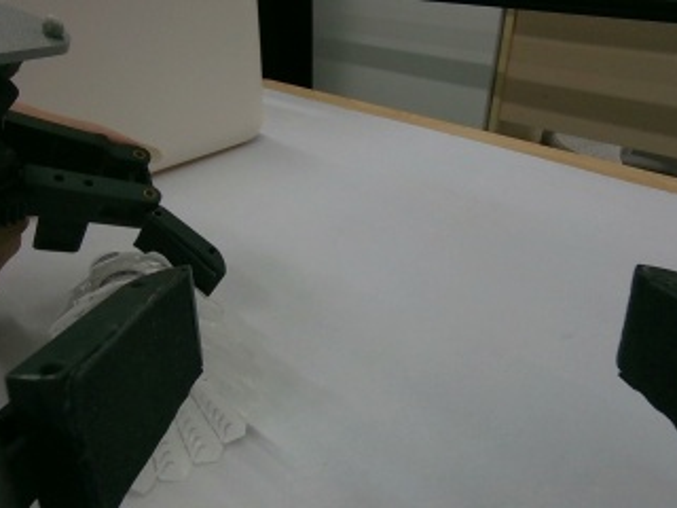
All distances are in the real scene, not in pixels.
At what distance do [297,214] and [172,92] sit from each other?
0.140 metres

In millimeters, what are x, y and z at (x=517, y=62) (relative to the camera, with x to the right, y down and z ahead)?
(541, -578, 1348)

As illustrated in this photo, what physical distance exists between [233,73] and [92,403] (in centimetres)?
37.1

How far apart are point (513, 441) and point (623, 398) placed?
56mm

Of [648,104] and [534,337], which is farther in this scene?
[648,104]

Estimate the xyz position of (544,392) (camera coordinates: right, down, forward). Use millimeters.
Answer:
(87, 58, 188)

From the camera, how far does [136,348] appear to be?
0.074 m

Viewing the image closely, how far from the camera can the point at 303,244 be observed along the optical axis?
0.947 feet

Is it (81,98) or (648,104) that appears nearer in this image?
(81,98)

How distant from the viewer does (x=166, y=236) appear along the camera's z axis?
201 millimetres

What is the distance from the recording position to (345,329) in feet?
0.735

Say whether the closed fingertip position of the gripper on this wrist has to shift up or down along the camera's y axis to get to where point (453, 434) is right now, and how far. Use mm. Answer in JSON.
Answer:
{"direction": "down", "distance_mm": 63}

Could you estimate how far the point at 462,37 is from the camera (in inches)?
54.46

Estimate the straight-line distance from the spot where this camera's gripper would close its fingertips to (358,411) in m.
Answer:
0.091

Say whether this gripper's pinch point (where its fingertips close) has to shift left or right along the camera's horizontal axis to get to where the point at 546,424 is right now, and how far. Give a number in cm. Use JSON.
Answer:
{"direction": "right", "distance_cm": 6.5}

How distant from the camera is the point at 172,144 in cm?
37.6

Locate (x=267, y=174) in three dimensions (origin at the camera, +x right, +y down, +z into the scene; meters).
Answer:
(-0.057, -0.065, 0.380)

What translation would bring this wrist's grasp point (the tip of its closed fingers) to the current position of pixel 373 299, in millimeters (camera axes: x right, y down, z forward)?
(2, 17, 131)

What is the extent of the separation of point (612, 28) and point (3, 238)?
140.7 centimetres

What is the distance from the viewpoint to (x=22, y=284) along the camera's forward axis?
26.0 cm

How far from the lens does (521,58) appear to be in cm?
133.6

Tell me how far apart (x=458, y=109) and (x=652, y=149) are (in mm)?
587

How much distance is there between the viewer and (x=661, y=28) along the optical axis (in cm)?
108.2

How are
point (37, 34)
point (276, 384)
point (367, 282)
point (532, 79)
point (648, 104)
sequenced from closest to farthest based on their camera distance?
point (37, 34) → point (276, 384) → point (367, 282) → point (648, 104) → point (532, 79)

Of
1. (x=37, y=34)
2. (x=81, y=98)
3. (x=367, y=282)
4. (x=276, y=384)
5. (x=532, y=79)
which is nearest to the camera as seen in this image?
(x=37, y=34)

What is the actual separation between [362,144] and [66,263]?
26.4cm

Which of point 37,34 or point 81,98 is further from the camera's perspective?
point 81,98
